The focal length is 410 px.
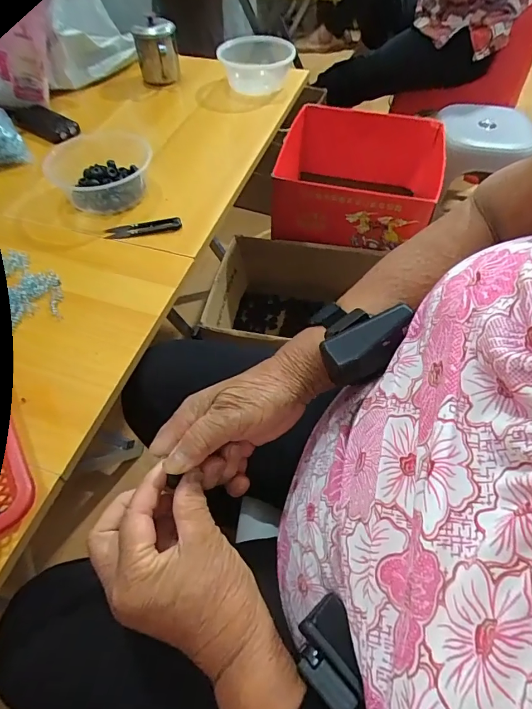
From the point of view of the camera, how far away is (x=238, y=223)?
52.89 inches

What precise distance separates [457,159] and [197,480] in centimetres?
115.2

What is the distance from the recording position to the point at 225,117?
2.391 feet

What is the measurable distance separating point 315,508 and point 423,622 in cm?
13.1

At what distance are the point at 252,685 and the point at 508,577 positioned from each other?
0.523 feet

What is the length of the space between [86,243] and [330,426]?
0.42 meters

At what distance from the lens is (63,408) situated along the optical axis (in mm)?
401

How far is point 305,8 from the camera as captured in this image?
198.3cm

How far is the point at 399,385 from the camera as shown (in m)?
0.23

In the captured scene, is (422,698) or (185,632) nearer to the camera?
(422,698)

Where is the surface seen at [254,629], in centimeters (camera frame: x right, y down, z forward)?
(-0.7, 16.0, 23.6)

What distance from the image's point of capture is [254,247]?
98.2 centimetres

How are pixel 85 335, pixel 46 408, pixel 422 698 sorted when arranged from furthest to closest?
pixel 85 335, pixel 46 408, pixel 422 698

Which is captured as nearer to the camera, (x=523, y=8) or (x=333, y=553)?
(x=333, y=553)

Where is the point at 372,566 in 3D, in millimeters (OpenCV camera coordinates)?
(51, 101, 193)

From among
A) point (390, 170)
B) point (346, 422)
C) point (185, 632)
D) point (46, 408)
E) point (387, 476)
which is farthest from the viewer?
point (390, 170)

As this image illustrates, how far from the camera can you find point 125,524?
259 mm

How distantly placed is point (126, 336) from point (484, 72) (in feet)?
4.56

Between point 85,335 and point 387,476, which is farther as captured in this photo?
point 85,335

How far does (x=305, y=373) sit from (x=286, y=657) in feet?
0.57

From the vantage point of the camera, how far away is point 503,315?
176 mm

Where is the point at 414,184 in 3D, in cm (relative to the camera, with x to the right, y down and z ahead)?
(41.8, -48.0, 114.7)

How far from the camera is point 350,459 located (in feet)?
0.83
